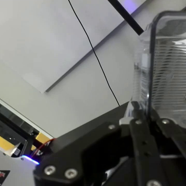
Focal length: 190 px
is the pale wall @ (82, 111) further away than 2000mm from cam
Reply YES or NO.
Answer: NO
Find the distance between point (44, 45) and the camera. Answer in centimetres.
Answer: That's 103.8cm.
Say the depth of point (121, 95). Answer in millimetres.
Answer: Point (121, 95) sits about 1122mm away.
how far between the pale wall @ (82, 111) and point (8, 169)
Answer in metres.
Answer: Roughly 0.854m.
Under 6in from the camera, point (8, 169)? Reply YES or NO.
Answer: NO
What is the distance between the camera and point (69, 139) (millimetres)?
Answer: It's about 703mm away.
